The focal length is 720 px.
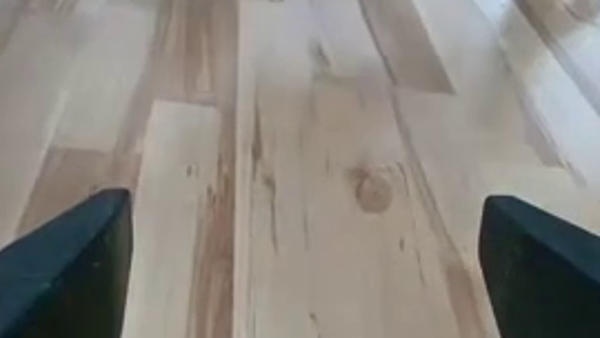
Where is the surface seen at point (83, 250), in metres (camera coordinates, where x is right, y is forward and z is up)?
(-0.025, 0.082, -0.009)

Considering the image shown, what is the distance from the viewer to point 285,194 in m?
0.333

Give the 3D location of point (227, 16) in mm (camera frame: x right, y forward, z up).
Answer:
(-48, 468, 101)

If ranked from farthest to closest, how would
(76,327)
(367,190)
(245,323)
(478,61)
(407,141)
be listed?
(478,61) > (407,141) > (367,190) > (245,323) > (76,327)

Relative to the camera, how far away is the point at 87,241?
0.085 metres

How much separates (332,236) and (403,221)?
0.037m

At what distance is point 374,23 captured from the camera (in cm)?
49.7

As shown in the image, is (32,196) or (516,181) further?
(516,181)

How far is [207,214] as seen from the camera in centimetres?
31.3

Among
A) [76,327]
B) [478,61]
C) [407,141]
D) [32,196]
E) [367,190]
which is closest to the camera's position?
[76,327]

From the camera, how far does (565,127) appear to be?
423mm

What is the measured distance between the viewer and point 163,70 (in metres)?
0.403

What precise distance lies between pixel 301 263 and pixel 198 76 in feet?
0.487

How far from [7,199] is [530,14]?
1.355ft

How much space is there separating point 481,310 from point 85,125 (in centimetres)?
20.0

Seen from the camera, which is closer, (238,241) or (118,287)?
(118,287)

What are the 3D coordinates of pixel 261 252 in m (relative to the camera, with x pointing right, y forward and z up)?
(-0.016, 0.300, -0.034)

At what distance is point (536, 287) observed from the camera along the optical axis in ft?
0.307

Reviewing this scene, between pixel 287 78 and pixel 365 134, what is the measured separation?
0.063 metres

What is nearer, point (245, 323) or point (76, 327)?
point (76, 327)

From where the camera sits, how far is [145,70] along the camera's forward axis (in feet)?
1.311

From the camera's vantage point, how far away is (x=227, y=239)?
0.304 m

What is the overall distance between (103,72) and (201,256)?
0.148m
